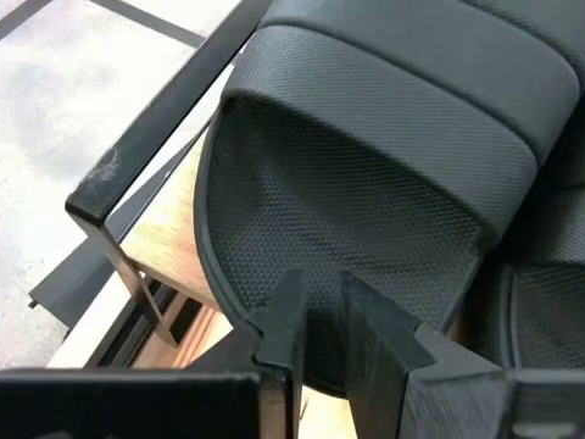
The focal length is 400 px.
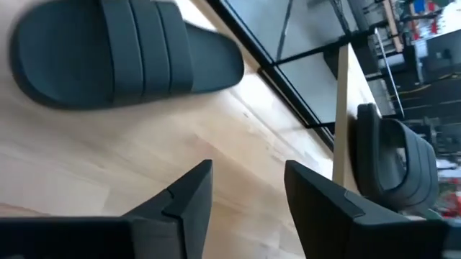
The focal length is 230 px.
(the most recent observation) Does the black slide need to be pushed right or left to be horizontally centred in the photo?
right
